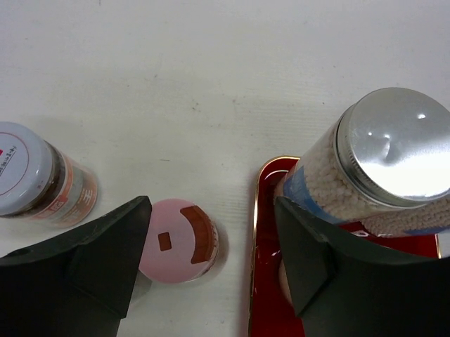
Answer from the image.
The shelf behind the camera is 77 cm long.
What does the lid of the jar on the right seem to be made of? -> Shiny silver metal
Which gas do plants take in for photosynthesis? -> Carbon dioxide
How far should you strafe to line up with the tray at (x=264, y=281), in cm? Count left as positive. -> -4.4
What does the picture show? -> A gripper's two dark fingers reach over a pale surface with several lidded jars, one of them by a red tray with a gold-coloured rim.
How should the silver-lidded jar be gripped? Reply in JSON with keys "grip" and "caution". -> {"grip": "around the sides, below the lid", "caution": "keep it upright and avoid squeezing too hard"}
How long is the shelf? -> 77 cm
